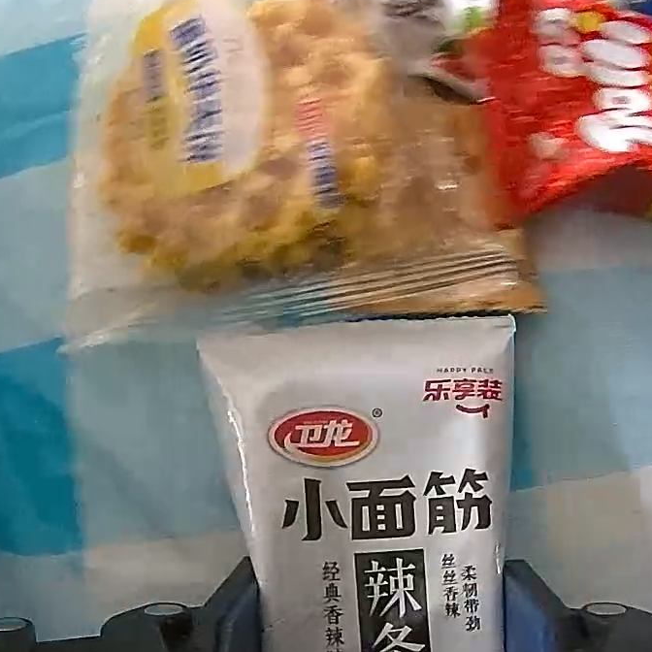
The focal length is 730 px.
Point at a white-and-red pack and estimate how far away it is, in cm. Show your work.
Pixel: (368, 440)
Edges: (250, 554), (503, 546)
Size in pixels = √((503 - 250)² + (554 - 546)²) = 253 px
Physical size ≈ 4.7 cm
Distance from the camera = focal length · physical size / size in pixels = 730 · 4.7 / 253 = 13.6 cm
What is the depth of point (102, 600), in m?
0.154
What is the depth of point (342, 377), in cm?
13.8
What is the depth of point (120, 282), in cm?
17.2
